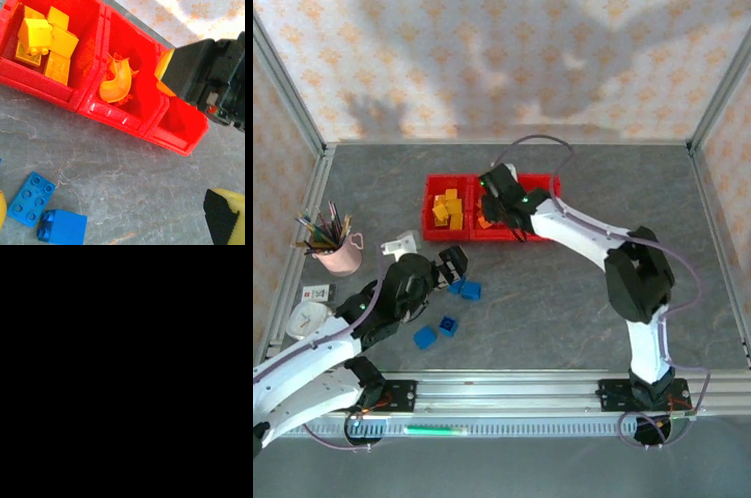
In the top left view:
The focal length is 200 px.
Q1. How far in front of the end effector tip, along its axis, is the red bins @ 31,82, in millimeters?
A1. 169 mm

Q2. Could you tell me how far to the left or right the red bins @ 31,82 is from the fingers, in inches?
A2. left 3.4 in

